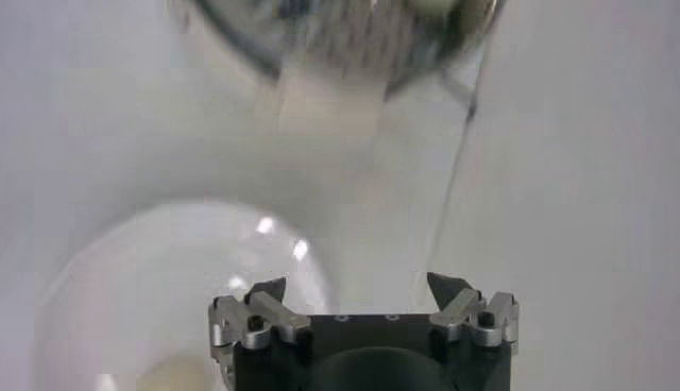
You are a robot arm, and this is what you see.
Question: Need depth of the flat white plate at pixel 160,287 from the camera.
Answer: about 39.3 cm

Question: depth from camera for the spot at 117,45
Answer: about 36.9 cm

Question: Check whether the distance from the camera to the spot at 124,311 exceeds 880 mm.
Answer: nope

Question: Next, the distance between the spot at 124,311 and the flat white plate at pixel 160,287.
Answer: about 4.3 cm

